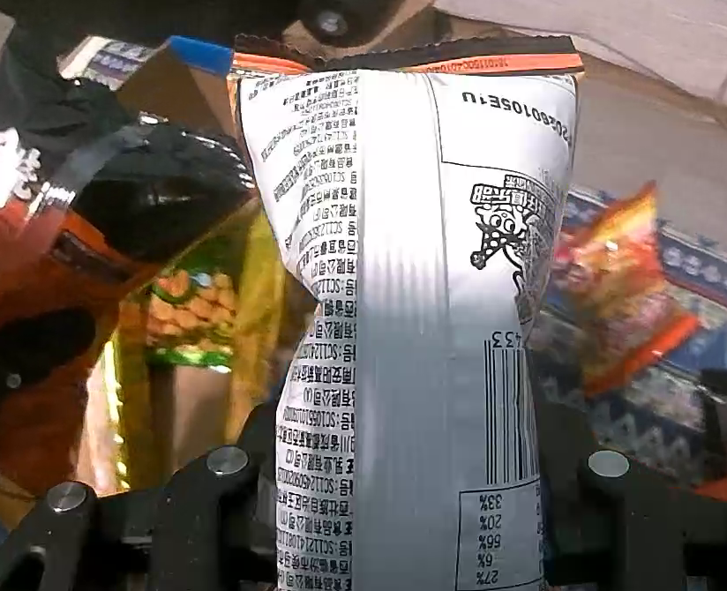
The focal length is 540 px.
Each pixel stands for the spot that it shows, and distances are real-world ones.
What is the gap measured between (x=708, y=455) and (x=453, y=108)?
0.273m

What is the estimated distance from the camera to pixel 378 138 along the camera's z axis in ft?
0.300

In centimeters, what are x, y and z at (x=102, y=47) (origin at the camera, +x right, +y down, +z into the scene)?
(-30.2, -26.6, 51.8)

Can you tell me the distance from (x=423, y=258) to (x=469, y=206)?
0.012m

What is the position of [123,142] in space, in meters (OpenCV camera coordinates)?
(-0.070, -0.042, 0.142)

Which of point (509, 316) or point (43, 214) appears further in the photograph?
point (43, 214)

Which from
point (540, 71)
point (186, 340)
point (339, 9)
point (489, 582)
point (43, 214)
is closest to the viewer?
point (489, 582)

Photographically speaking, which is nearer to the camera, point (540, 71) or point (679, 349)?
point (540, 71)

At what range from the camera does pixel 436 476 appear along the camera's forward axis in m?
0.075

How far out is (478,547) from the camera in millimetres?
71

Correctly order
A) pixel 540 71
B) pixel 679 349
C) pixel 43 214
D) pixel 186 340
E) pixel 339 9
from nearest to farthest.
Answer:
pixel 540 71
pixel 43 214
pixel 679 349
pixel 186 340
pixel 339 9

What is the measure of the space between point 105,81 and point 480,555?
0.571 m

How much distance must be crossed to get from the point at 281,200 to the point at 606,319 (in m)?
0.204

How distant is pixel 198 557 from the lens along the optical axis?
0.213 ft

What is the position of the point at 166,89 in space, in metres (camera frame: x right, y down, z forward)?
(-0.143, -0.141, 0.350)

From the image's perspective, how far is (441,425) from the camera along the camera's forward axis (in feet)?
0.255

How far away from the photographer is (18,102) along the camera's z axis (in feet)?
0.426

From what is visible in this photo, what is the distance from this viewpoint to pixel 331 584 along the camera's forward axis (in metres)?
0.070

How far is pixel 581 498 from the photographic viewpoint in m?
0.076

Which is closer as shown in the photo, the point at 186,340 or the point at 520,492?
the point at 520,492

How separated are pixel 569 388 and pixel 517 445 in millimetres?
225

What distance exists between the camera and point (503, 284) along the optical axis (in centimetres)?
8.6

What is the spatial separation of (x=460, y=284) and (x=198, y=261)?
248 millimetres
